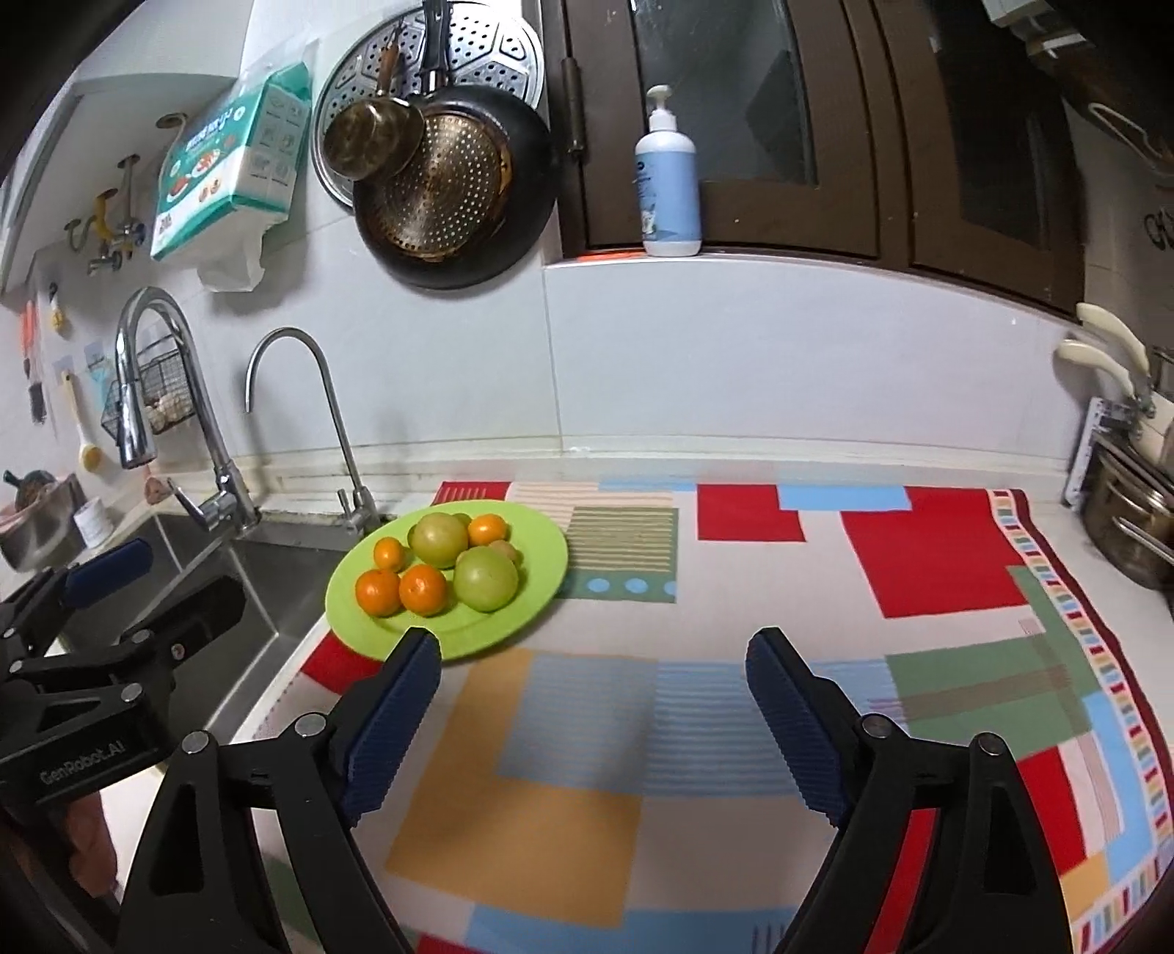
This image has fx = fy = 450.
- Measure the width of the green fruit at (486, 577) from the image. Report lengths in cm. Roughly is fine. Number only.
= 5
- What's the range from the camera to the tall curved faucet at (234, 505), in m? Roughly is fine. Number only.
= 0.51
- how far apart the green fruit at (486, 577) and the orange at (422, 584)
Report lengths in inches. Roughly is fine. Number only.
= 2
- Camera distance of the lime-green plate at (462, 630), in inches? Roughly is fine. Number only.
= 13
